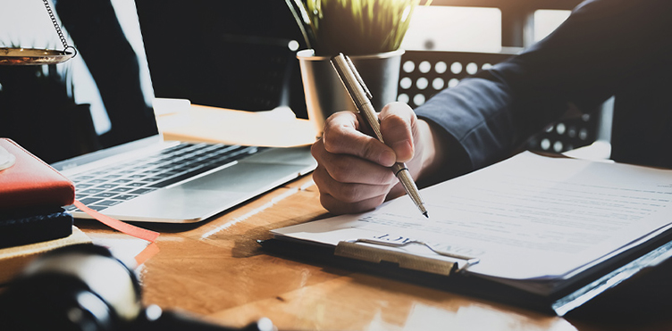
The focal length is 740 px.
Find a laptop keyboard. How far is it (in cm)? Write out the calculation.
Pixel: (152, 173)
Edges: (66, 207), (263, 148)
Apparent size = √((263 − 66)² + (207 − 148)²) = 206 px
Physical size ≈ 18.3 cm
Distance = focal length × physical size ÷ apparent size = 740 × 18.3 ÷ 206 = 65.7 cm
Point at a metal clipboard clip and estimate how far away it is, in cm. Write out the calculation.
Pixel: (404, 256)
Edges: (336, 245), (475, 263)
Apparent size = √((475 − 336)² + (263 − 245)²) = 140 px
Physical size ≈ 8.5 cm
Distance = focal length × physical size ÷ apparent size = 740 × 8.5 ÷ 140 = 44.9 cm
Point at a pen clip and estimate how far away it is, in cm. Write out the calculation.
Pixel: (357, 77)
Edges: (341, 53), (372, 98)
Apparent size = √((372 − 341)² + (98 − 53)²) = 55 px
Physical size ≈ 4.4 cm
Distance = focal length × physical size ÷ apparent size = 740 × 4.4 ÷ 55 = 59.2 cm
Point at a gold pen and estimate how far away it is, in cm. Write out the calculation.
Pixel: (373, 120)
Edges: (337, 56), (426, 217)
Apparent size = √((426 − 337)² + (217 − 56)²) = 184 px
Physical size ≈ 14.3 cm
Distance = focal length × physical size ÷ apparent size = 740 × 14.3 ÷ 184 = 57.5 cm
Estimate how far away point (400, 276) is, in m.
0.452
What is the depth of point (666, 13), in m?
0.751
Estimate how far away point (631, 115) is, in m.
0.769
